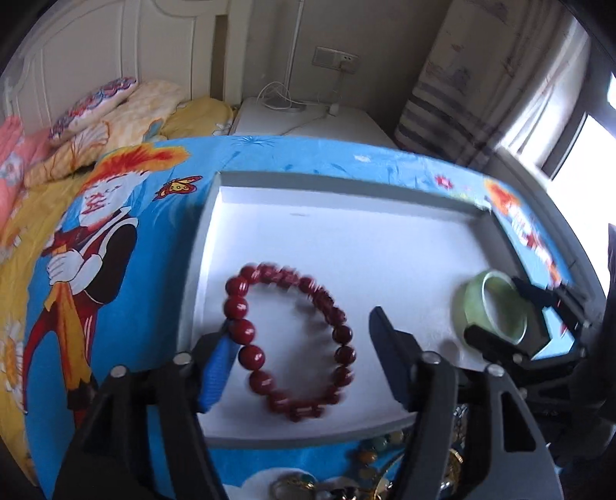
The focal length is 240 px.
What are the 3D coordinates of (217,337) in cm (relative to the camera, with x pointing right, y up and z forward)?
(-3.7, -3.5, 8.9)

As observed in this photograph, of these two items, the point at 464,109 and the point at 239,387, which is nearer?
the point at 239,387

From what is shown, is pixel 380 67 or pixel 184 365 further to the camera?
pixel 380 67

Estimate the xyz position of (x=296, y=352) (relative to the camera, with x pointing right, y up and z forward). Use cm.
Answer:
(-0.6, -5.5, 12.5)

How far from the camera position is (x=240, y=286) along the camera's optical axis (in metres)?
0.11

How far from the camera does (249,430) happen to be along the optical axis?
0.311ft

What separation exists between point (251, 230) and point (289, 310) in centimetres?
6.7

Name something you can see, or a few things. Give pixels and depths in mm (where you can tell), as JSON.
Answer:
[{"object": "red bead bracelet", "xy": [290, 341]}, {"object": "white tray", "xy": [346, 230], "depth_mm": 188}]

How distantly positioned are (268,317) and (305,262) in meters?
0.05

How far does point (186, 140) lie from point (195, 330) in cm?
24.2

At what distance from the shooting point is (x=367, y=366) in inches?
4.98

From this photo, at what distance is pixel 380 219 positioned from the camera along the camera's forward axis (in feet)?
0.67

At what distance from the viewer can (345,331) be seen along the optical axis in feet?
0.40

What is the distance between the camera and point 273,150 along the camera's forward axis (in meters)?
0.25

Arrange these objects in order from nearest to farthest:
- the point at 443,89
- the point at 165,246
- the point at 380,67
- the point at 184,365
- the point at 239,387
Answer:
the point at 184,365
the point at 239,387
the point at 165,246
the point at 443,89
the point at 380,67

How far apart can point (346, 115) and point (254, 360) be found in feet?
2.99

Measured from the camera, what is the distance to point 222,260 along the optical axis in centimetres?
15.1

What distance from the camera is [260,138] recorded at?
265 millimetres
